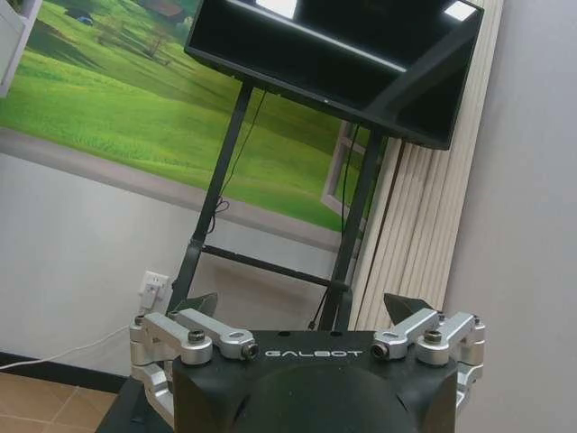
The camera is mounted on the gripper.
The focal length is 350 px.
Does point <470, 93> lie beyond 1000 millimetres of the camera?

yes

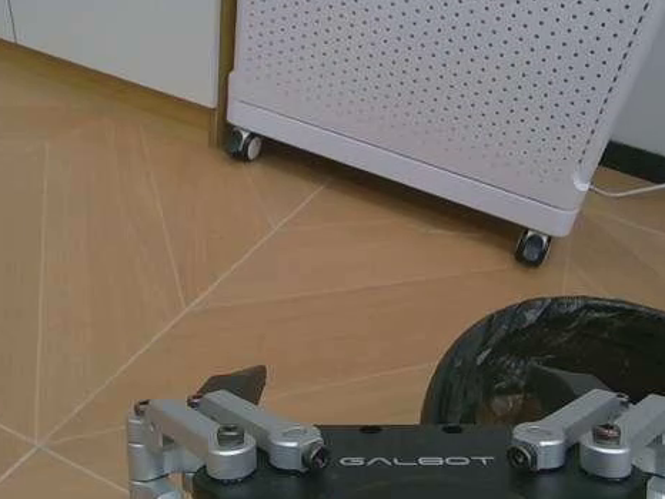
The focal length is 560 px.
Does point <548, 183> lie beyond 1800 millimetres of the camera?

no

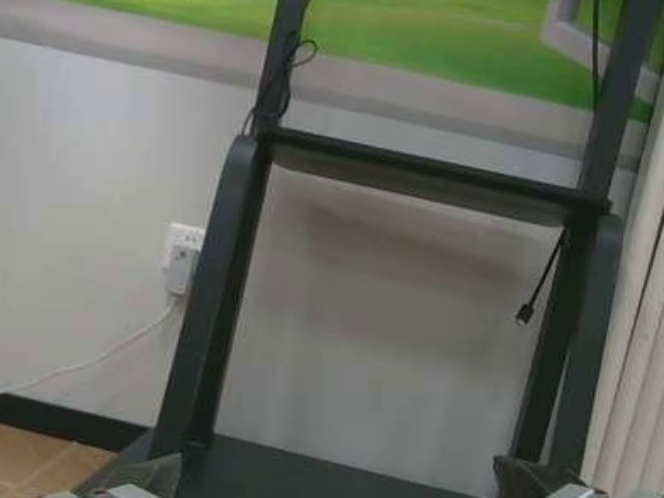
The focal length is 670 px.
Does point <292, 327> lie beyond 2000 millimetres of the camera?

no

